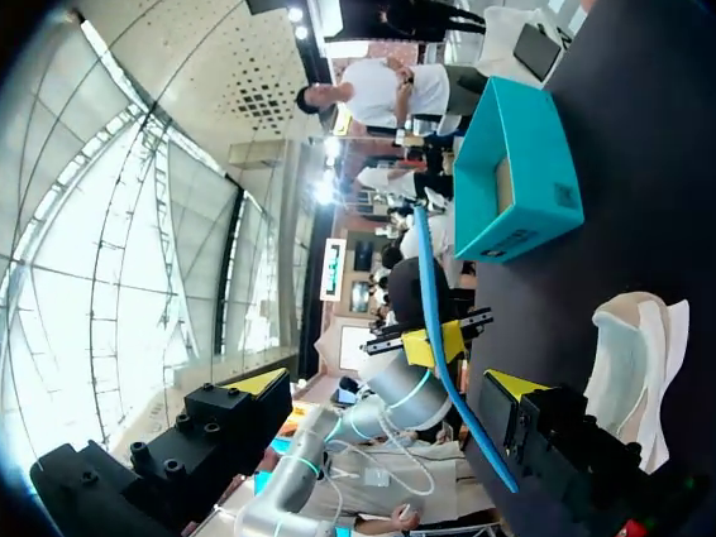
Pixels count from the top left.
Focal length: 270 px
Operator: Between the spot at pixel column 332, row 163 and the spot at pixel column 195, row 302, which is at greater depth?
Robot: the spot at pixel column 332, row 163
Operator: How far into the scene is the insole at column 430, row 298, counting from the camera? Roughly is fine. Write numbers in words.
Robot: sixteen centimetres
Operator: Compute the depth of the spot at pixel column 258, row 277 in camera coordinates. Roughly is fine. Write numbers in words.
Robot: six hundred thirty-two centimetres
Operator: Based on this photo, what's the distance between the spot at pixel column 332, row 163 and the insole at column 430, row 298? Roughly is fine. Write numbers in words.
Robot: seven hundred seven centimetres
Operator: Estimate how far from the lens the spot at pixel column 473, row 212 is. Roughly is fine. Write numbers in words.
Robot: sixty-eight centimetres
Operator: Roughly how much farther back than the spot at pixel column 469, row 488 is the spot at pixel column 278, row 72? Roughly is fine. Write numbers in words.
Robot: three hundred sixty-eight centimetres
